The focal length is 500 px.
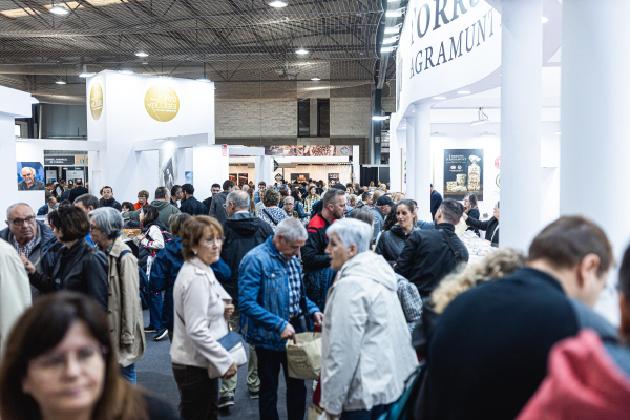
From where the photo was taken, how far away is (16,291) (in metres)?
2.60

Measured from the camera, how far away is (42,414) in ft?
3.77

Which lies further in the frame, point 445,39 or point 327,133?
point 327,133

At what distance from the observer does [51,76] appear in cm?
2162

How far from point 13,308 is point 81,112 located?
89.8ft

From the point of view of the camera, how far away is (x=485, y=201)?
12.1 metres

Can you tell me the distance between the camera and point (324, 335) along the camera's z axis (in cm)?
242

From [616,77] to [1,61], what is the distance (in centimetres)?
1963

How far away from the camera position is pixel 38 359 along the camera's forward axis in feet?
3.53

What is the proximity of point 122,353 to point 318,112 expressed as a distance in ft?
80.8

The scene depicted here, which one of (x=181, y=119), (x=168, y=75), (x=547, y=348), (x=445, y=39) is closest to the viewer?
(x=547, y=348)

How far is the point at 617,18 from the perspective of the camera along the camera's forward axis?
2041 mm

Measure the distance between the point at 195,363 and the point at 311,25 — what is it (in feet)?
42.5

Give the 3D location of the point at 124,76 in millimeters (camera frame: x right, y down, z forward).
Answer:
(-5139, -3610, 13359)

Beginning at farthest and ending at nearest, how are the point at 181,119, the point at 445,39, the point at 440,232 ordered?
1. the point at 181,119
2. the point at 445,39
3. the point at 440,232

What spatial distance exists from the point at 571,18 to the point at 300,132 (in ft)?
83.0

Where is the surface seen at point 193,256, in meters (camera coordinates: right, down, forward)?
(-0.68, 0.26, 2.78)

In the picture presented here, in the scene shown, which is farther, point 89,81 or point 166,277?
point 89,81

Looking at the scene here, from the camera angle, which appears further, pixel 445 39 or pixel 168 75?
pixel 168 75

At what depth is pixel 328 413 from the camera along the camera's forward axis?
7.62 feet

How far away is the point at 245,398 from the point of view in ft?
13.6

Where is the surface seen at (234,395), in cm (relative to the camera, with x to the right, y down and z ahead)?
(-68, 156, 418)

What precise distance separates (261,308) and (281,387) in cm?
172
